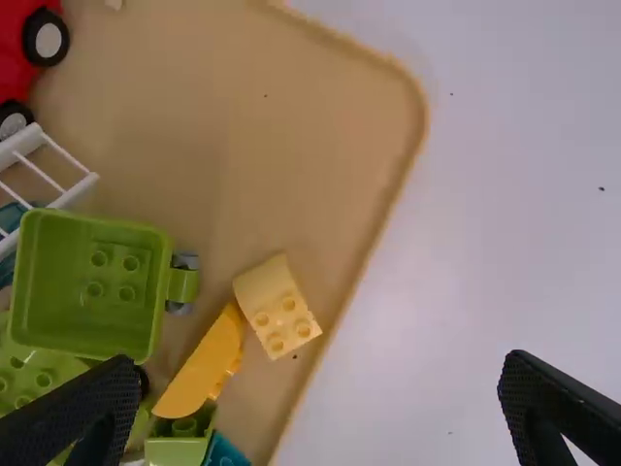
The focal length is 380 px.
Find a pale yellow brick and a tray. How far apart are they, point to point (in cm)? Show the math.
Pale yellow brick: pixel (277, 306), depth ≈ 20.3 cm
Tray: pixel (234, 127), depth ≈ 21.3 cm
Difference across the image ≈ 10.2 cm
Depth difference = 21.3 − 20.3 = 1.0 cm
Straight-line distance = √(difference across the image² + depth difference²) = √(10.2² + 1.0²) = 10.2 cm
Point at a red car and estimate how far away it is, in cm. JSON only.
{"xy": [19, 49], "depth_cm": 18.3}
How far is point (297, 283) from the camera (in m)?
0.224
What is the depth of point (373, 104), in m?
0.215
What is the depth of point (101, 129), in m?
0.210
